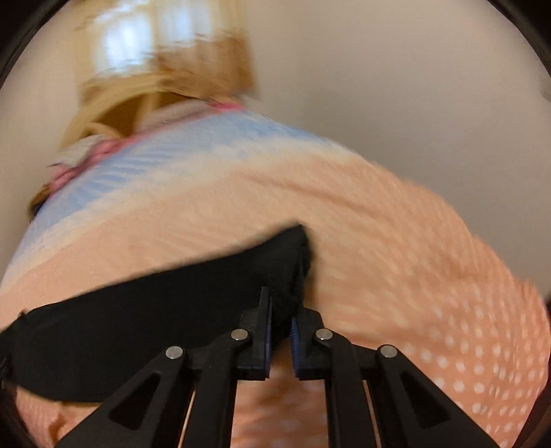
(1) Distance, the surface at <252, 84> to the surface at <365, 114>? [cm]
Solution: Roughly 100.9 centimeters
(2) please estimate depth for the surface at <365, 114>
[cm]
Solution: Roughly 109.5 centimeters
(3) Who is nearer to the camera, the surface at <266, 195> or the surface at <174, 109>?
Solution: The surface at <266, 195>
